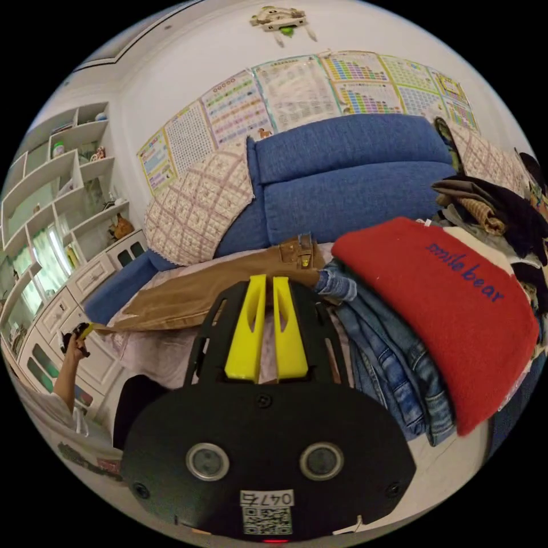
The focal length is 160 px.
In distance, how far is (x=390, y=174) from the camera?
75.8cm

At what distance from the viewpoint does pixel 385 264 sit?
0.352m

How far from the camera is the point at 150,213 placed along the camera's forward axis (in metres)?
1.717

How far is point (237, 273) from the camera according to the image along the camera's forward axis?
1.205m

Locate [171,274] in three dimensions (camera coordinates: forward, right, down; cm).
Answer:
(178.7, -131.9, -6.3)

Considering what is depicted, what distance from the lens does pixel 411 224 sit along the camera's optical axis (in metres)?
0.422

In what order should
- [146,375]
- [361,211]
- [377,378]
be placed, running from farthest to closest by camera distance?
1. [361,211]
2. [146,375]
3. [377,378]

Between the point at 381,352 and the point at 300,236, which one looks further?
the point at 300,236

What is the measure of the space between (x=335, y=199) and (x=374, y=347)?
3.457 feet

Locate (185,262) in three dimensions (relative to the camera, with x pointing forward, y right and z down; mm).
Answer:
(1855, -1146, -216)

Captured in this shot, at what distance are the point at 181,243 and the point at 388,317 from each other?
2.031 meters

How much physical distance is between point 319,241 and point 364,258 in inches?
35.31

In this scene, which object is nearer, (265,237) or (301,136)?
(301,136)

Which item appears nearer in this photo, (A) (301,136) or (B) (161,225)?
(A) (301,136)

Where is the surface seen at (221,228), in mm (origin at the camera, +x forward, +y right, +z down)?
(1480, -538, -507)

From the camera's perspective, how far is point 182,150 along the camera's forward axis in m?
1.583

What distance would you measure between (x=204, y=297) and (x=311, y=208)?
102.6 cm

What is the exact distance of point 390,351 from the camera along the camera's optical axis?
12.78 inches

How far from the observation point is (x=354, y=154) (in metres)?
0.804

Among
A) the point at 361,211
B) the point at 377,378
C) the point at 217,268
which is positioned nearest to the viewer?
the point at 377,378

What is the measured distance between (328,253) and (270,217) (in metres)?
0.614

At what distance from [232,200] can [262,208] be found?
29.6cm

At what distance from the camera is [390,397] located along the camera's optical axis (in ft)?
0.938
